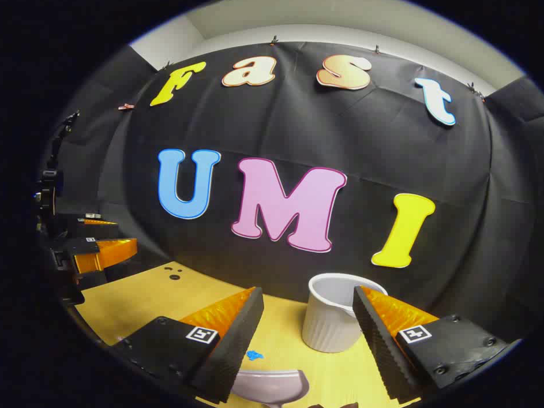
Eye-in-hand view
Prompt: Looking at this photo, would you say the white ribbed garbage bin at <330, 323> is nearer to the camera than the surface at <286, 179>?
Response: Yep

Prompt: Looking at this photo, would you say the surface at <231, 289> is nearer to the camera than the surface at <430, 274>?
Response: Nope

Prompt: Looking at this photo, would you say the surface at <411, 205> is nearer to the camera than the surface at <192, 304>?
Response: Yep

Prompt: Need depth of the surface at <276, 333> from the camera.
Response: 44.7 cm

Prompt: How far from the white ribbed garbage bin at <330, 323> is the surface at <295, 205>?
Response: 38.8 cm

